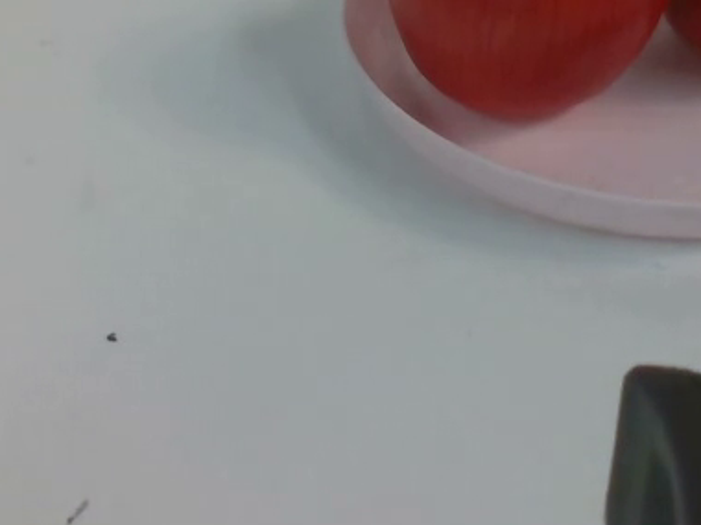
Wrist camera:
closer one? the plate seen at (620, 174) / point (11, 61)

The closer one is the plate seen at (620, 174).

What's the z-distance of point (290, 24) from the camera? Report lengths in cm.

38.9 centimeters.

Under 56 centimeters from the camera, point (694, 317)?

yes

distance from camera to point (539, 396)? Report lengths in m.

Close to 0.272 meters.

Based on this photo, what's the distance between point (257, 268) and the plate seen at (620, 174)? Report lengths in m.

About 0.109 meters, straight-line.

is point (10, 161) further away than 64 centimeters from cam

no

